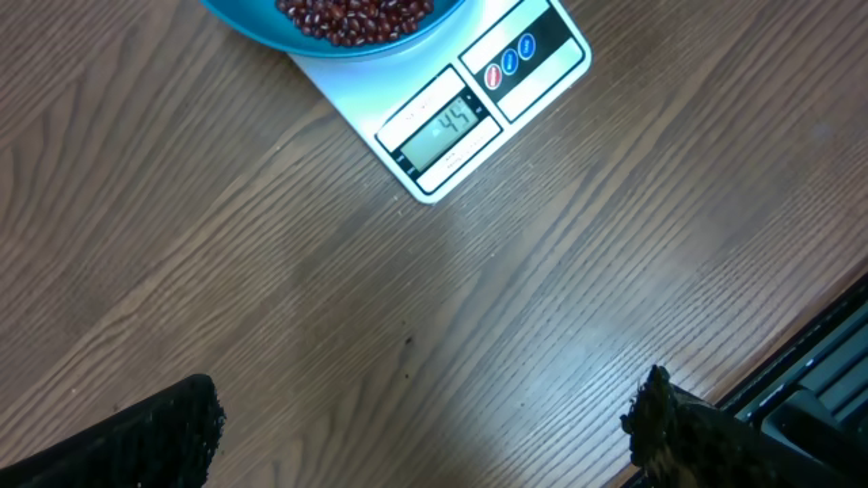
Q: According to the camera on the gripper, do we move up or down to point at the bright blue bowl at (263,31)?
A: up
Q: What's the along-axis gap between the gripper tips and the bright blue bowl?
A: 17.0 centimetres
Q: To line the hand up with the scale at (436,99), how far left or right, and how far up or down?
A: 0.0 centimetres to the right, 3.2 centimetres up
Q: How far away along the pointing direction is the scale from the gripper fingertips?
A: 22.5 centimetres
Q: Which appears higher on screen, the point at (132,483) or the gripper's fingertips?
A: the gripper's fingertips
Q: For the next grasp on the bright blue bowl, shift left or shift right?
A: left
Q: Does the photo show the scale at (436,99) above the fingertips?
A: yes
